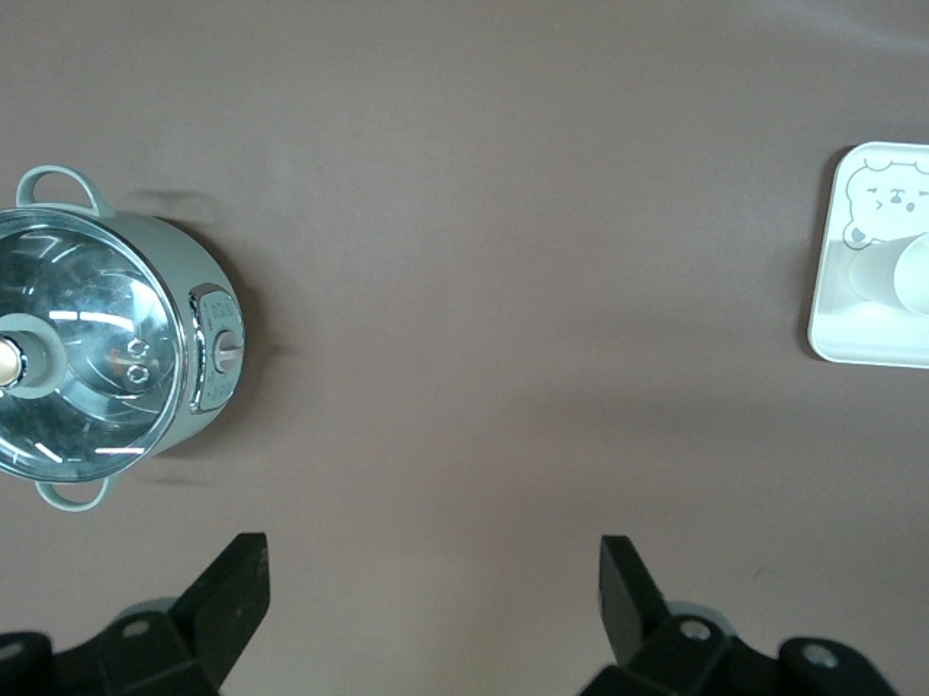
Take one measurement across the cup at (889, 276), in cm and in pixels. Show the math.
True size ≈ 6.0 cm
Edges: (889, 241), (889, 305)
Size in pixels = 305 - 241 = 64 px
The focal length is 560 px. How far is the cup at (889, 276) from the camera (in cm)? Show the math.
Depth = focal length * true size / size in pixels = 560 * 6.0 / 64 = 52.5 cm
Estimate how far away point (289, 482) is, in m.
0.636
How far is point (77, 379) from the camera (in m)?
0.570
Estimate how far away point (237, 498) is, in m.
0.641
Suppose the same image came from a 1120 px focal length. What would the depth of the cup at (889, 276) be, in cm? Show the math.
Depth = focal length * true size / size in pixels = 1120 * 6.0 / 64 = 105.0 cm
